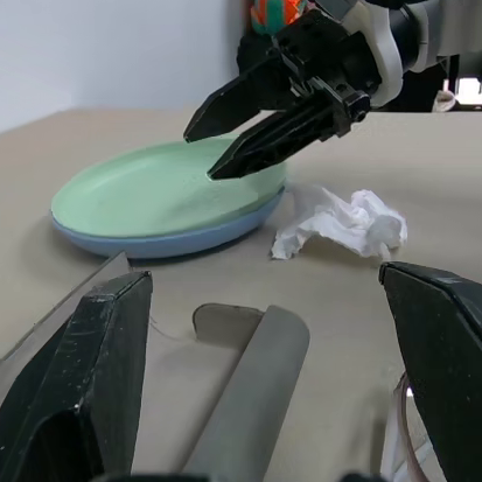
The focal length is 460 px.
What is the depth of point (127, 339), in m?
0.08
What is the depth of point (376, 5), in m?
0.20
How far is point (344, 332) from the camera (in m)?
0.23
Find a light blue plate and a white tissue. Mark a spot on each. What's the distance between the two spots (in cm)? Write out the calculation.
Light blue plate: at (198, 241), depth ≈ 30.4 cm
White tissue: at (362, 224), depth ≈ 29.7 cm
Offset across the image ≈ 10.6 cm
Depth offset = 30.4 − 29.7 = 0.7 cm
Distance = √(offset across the image² + depth offset²) = √(10.6² + 0.7²) = 10.6 cm
